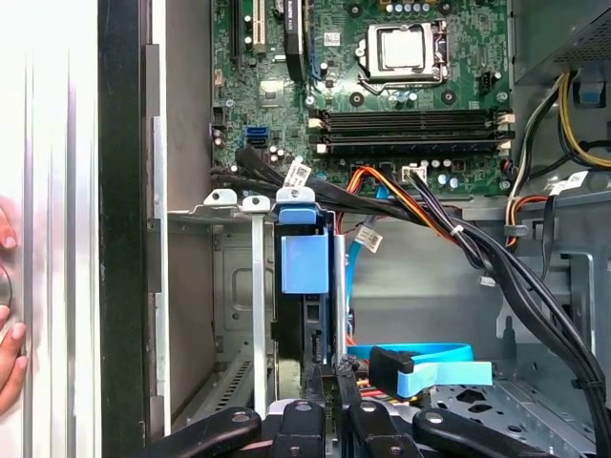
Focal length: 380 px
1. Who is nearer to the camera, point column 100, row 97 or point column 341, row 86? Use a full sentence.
Between point column 100, row 97 and point column 341, row 86, the one closer to the camera is point column 100, row 97.
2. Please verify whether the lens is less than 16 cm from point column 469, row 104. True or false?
false
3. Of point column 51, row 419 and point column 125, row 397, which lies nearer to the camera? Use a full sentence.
Checking point column 51, row 419 against point column 125, row 397, the one with less depth is point column 125, row 397.
